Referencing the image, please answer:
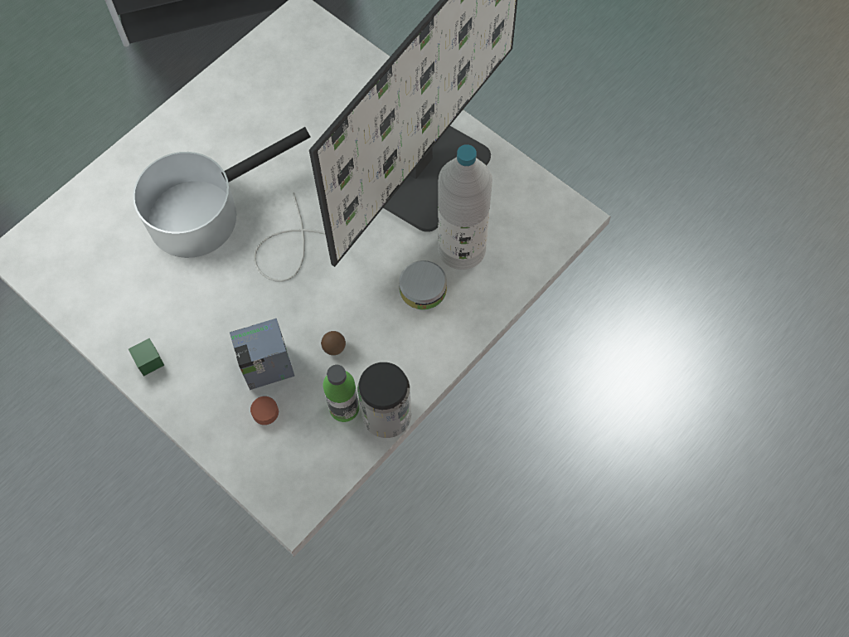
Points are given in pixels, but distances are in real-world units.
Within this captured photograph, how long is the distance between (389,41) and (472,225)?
1.696 m

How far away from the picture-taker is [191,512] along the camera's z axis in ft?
8.658

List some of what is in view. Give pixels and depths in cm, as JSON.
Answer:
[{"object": "jar", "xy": [385, 400], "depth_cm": 161.7}]

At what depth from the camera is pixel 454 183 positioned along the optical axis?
5.423 feet

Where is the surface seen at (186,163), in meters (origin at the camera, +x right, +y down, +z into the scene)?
(-0.437, -0.285, 1.908)

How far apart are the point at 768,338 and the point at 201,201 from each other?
164.2 cm

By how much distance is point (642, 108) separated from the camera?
3146 mm

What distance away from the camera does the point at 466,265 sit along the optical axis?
1867 millimetres

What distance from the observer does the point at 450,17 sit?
1.647m

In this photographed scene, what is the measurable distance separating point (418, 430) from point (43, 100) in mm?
1569

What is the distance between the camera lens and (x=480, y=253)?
1851 millimetres

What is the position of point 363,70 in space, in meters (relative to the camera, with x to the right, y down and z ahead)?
(-0.122, -0.496, 2.069)

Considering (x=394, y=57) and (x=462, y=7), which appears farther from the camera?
(x=462, y=7)

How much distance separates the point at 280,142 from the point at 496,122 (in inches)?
54.45

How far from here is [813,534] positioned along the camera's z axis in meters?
2.600

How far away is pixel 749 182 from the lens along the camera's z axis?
3032 millimetres

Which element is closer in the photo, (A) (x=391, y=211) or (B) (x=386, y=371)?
(B) (x=386, y=371)

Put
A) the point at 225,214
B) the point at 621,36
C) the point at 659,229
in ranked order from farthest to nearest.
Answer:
the point at 621,36
the point at 659,229
the point at 225,214
